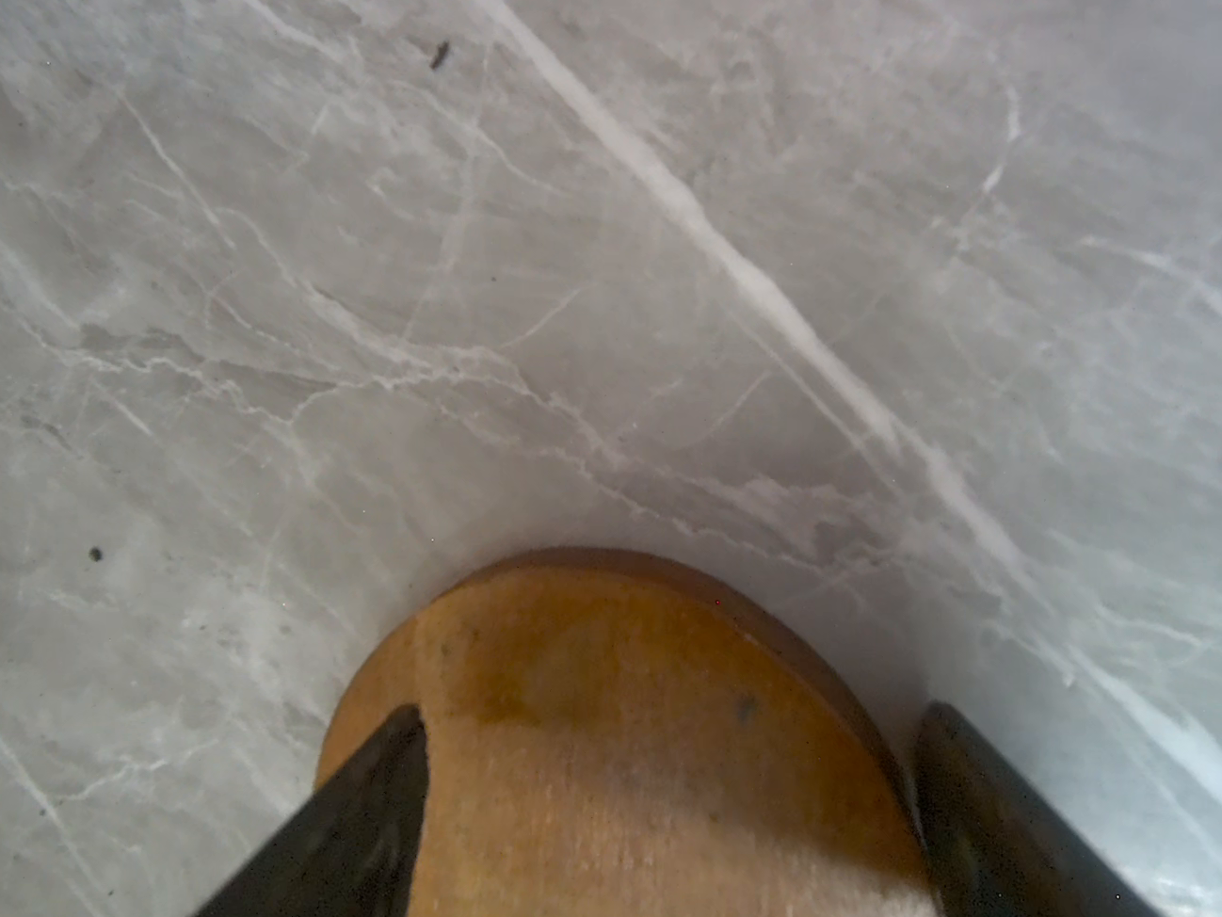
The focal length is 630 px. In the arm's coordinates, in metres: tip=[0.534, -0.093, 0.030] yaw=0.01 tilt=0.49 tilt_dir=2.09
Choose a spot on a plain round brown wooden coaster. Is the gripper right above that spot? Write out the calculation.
Plain round brown wooden coaster: pixel (622, 828)
Going straight down, the gripper lands at: (667, 750)
Error right in the picture ≈ -0.006 m
Error up in the picture ≈ -0.010 m
Picture right, in the arm's axes = (cos(yaw), sin(yaw)) = (cos(0.01), sin(0.01)) = (1.000, 0.010)
Picture up, in the arm's axes = (-sin(yaw), cos(yaw)) = (-0.010, 1.000)
Move = error right × picture right + error up × picture up = -0.006 × (1.000, 0.010) + (-0.010) × (-0.010, 1.000) = (-0.006, -0.010) m
New position = tip + move = (0.534, -0.093) + (-0.006, -0.010) = (0.528, -0.103) m
Distance to move = √((-0.006)² + (-0.010)²) = 0.012 m
Lined up (within 0.02 m)? 0.012 < 0.02, so yes
